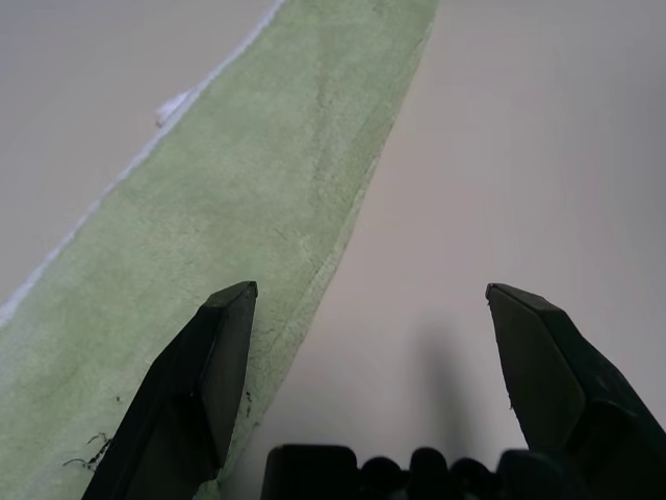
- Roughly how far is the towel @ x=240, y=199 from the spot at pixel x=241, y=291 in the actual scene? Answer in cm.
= 9.1
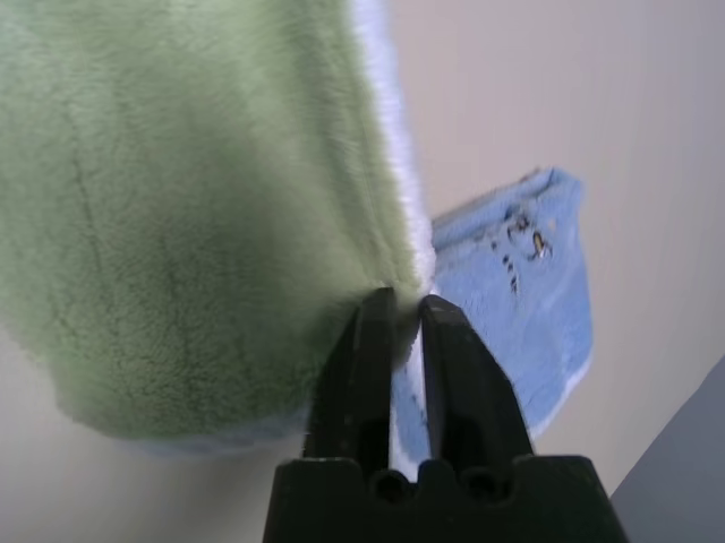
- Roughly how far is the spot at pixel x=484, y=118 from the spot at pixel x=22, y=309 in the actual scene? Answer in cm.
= 21.0
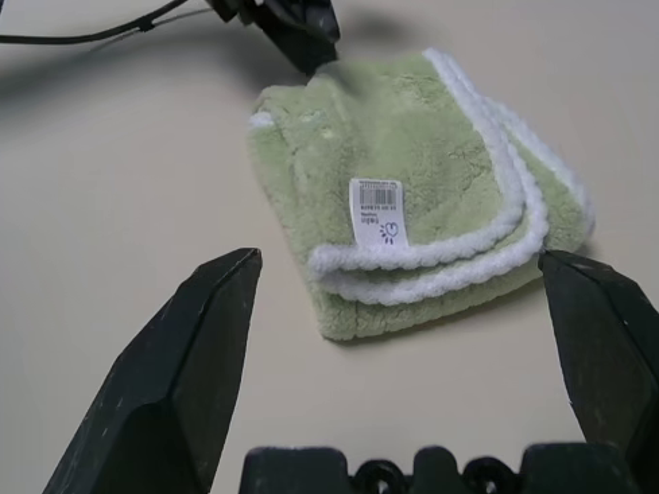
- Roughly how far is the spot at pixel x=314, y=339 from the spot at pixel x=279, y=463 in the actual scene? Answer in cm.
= 16.6
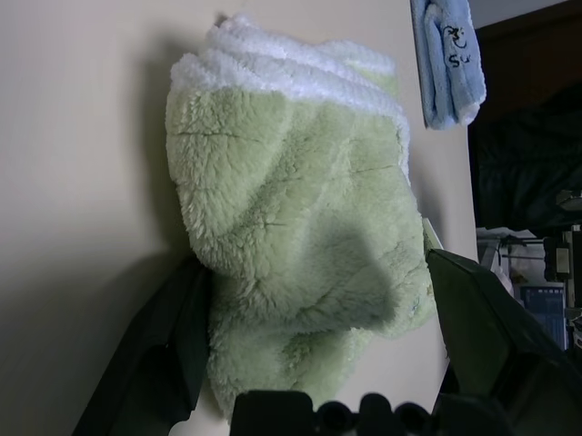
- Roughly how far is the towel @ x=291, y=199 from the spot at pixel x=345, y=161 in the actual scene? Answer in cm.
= 2.8
